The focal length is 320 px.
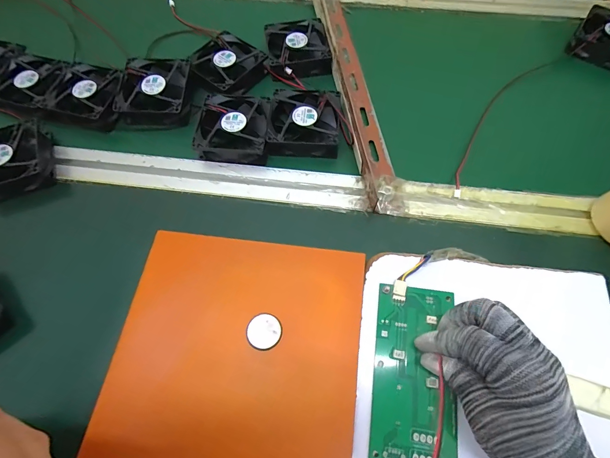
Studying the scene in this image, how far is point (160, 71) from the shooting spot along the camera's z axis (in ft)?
1.323

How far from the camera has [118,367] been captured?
26.8 cm

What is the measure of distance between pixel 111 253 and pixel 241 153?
0.706 ft

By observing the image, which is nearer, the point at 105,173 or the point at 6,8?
the point at 105,173

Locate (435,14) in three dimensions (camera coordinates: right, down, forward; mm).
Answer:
(194, -318, 480)

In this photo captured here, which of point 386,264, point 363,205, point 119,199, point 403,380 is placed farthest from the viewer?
point 119,199

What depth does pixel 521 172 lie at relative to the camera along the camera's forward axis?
0.507 meters

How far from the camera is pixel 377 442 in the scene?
0.793 ft

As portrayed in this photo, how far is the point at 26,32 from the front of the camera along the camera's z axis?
539mm

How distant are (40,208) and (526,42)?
68.9cm

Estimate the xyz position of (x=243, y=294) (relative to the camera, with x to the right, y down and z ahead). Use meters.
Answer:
(-0.054, 0.059, 0.290)

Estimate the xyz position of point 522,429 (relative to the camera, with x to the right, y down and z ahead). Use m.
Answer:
(0.131, 0.120, 0.189)

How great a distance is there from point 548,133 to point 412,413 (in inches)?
18.32

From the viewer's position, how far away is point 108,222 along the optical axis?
40.0cm

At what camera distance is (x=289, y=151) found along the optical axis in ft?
1.251

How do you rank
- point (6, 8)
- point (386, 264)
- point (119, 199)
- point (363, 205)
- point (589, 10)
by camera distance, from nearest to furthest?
1. point (386, 264)
2. point (363, 205)
3. point (119, 199)
4. point (589, 10)
5. point (6, 8)

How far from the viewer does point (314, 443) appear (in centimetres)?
24.3

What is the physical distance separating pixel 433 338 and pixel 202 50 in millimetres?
428

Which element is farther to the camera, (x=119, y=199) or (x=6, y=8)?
(x=6, y=8)

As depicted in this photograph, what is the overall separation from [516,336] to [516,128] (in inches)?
15.95

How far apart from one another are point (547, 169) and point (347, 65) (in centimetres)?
34.7

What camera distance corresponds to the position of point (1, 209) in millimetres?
373
